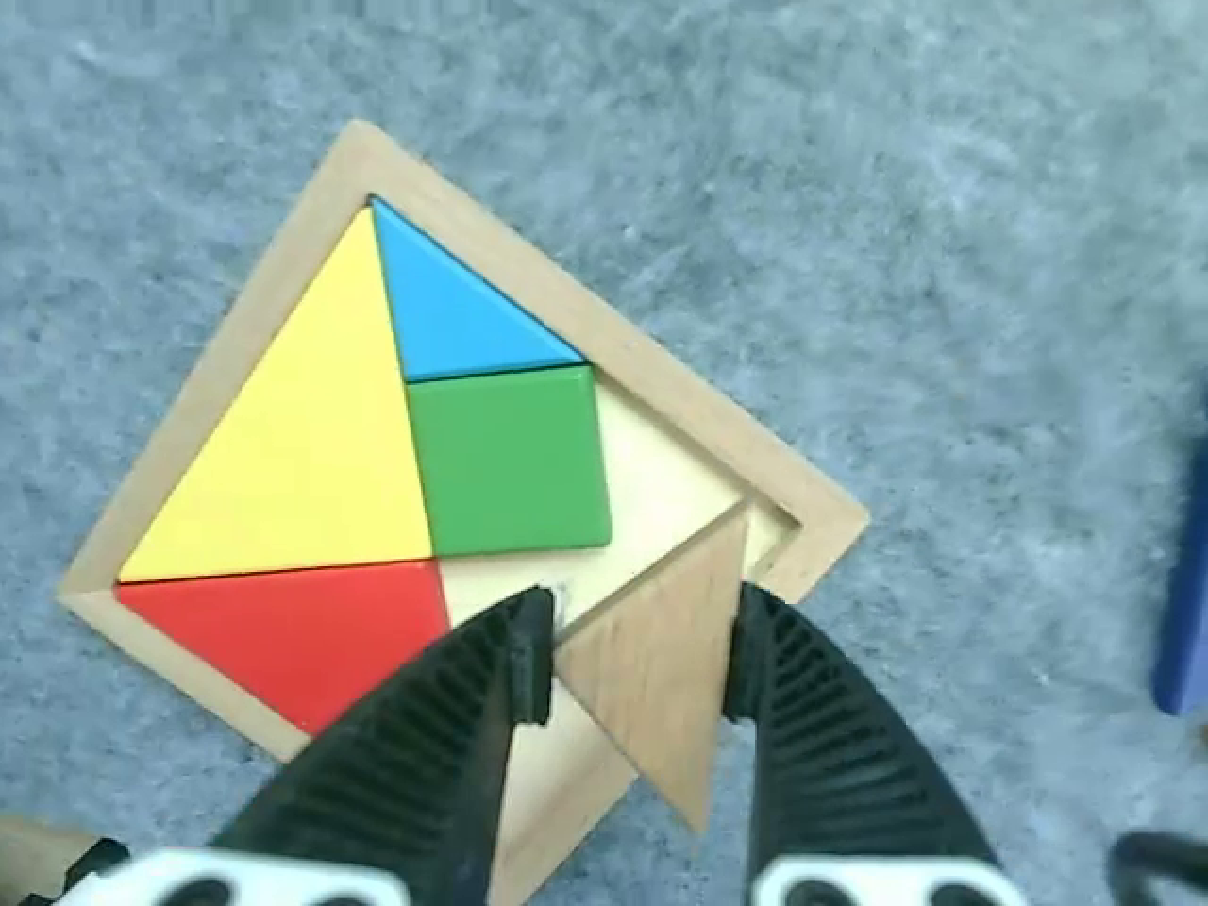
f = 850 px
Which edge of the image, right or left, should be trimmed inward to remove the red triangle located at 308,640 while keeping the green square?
left
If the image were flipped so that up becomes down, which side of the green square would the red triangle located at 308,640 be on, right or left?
left
